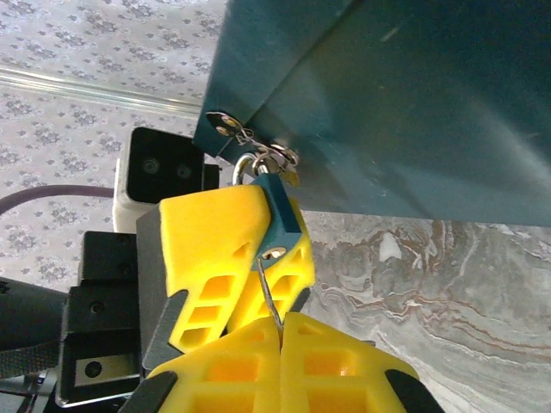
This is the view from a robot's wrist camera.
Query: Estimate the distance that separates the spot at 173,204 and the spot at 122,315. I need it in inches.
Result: 2.4 inches.
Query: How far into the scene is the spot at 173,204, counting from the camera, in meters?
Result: 0.110 meters.
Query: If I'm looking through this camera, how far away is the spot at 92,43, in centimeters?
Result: 64.2 centimeters.
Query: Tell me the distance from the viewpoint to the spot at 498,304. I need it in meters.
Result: 0.133 meters.
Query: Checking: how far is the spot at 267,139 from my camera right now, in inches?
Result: 4.7 inches.
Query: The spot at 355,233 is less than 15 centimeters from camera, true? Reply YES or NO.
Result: NO.
